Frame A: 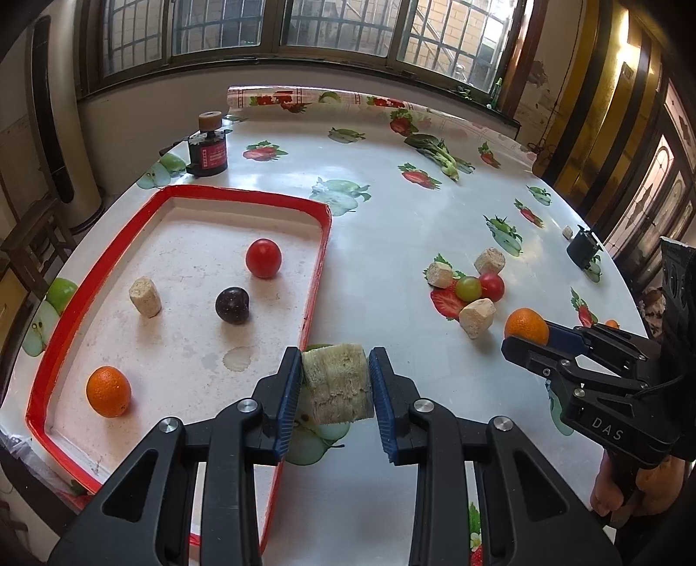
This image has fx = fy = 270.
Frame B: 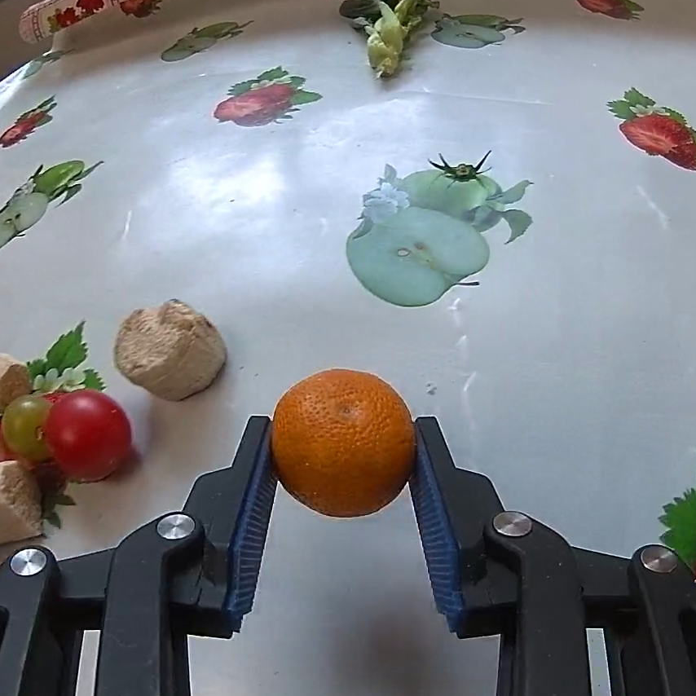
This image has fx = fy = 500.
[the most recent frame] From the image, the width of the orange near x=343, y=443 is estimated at 1.2 in.
